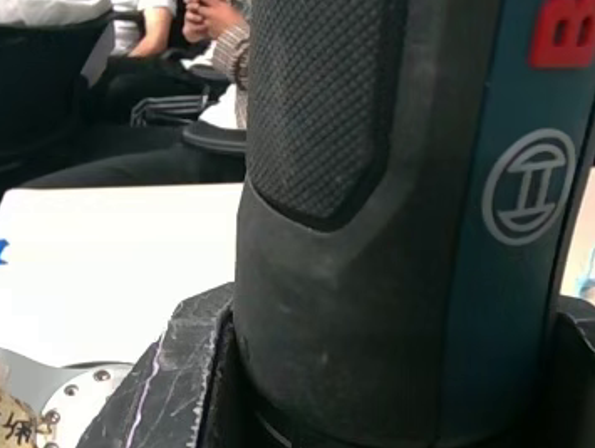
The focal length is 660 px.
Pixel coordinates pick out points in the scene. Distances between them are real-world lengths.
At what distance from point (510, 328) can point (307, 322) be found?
21mm

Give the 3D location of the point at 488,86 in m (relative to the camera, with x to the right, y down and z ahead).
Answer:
(0.016, -0.012, 0.056)

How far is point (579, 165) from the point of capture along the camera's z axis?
62mm

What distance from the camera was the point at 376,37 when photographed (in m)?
0.056

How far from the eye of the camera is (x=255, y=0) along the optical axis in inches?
2.54

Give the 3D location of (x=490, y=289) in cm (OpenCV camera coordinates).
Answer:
(1.9, 0.6, 6.2)

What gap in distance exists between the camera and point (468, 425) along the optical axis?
0.224ft

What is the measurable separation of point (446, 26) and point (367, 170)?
0.014 metres

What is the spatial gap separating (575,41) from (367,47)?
0.061ft

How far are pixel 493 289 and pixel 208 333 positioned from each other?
0.105 ft

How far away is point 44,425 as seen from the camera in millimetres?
215

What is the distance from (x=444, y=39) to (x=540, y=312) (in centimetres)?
3.2

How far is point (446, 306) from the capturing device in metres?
0.062

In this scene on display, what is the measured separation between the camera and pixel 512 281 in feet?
0.207

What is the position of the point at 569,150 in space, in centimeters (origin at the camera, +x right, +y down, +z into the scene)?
(2.6, -0.7, 6.0)

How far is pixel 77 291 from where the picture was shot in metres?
0.484

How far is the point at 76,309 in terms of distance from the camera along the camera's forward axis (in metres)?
0.463
